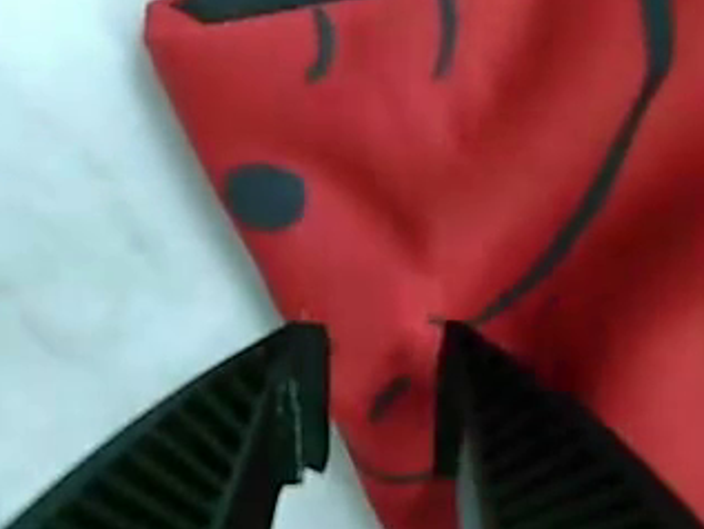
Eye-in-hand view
Okay, the red shirt @ 554,58 versus pixel 236,318: which one's closer to the camera? Answer in a sentence. -> The red shirt @ 554,58 is closest.
If I'm looking through this camera, how far away is pixel 152,350? Tell me briefly. -> 147 mm.
Give an estimate of the distance between the red shirt @ 554,58 and pixel 36,132. Tell me briefly. -> ~69 mm
Range to pixel 667,414? Tell me briefly. -> 119 mm.
how far away is pixel 567,41 from the camera in this shot
Tell me briefly. -> 113 mm or so.
How far is pixel 289,147 from where the picture was taken? Answer in a sentence. -> It's 122 mm away.
Estimate the camera's range to pixel 36,132. Tell me briefly. -> 134 mm.
